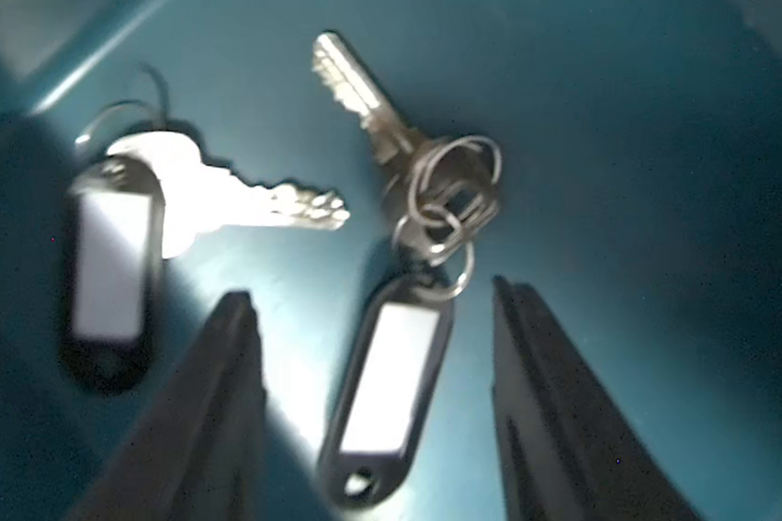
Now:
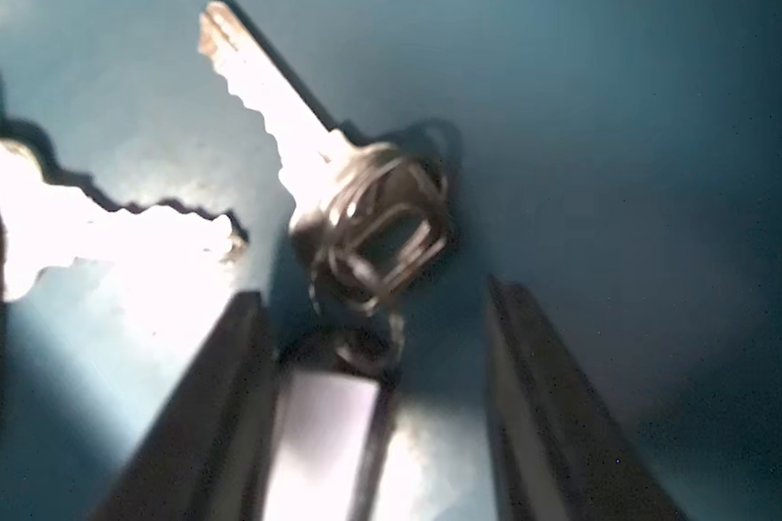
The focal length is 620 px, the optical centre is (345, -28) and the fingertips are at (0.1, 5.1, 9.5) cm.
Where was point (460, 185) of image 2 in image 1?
[504, 167]
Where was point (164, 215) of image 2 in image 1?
[286, 191]
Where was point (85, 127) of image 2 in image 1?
[228, 124]
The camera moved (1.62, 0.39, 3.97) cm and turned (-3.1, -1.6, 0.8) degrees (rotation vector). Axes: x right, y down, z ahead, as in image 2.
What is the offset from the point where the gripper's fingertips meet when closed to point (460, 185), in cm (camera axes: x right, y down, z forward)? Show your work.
Match in image 1: (504, 167)
Lens distortion: small, but non-square pixels can throw off triangulation
Depth by eye ≈ 10.8 cm
Right of the camera ≈ 2.0 cm
Down from the camera ≈ 3.4 cm
Offset = (right, down, depth) - fingertips = (2.0, 3.4, 10.8) - (0.1, 5.1, 9.5) = (1.9, -1.7, 1.3) cm
Between the fingers? no
